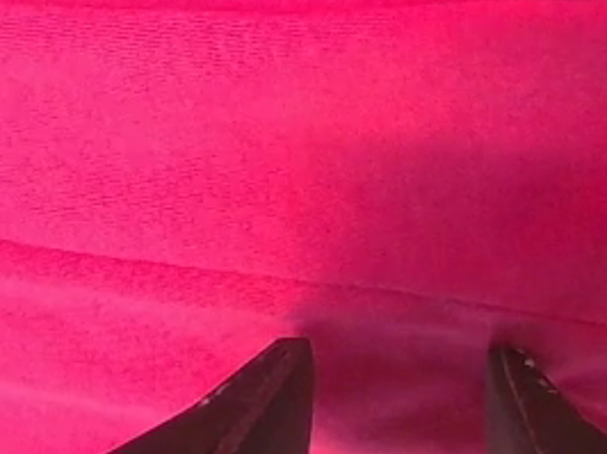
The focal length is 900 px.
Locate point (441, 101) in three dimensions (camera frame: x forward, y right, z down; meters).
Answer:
(0.120, 0.019, -0.017)

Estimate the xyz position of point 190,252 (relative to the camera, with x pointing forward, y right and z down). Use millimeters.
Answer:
(149, -18, 4)

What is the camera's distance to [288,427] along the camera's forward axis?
0.134 meters

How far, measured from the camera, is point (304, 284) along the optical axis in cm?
14.4

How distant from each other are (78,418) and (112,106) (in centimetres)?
7.3

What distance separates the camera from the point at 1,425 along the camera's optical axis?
0.643 ft

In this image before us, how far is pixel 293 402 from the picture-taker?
13.8 cm

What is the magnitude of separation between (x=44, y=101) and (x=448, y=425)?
8.3 cm

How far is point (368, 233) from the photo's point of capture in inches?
5.26

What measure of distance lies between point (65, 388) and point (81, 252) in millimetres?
35

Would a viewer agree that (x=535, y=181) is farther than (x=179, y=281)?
No

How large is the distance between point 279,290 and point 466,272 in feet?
0.105

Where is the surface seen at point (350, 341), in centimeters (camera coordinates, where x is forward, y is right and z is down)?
(14.7, 0.8, 1.9)

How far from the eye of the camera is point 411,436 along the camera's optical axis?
152 mm

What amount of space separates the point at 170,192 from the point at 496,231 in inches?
2.03

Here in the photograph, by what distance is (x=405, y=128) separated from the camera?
0.123m

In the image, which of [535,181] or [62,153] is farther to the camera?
[62,153]

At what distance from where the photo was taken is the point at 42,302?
0.547 ft

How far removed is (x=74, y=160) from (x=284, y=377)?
0.161 feet

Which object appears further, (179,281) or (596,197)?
(179,281)

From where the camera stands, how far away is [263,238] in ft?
0.464
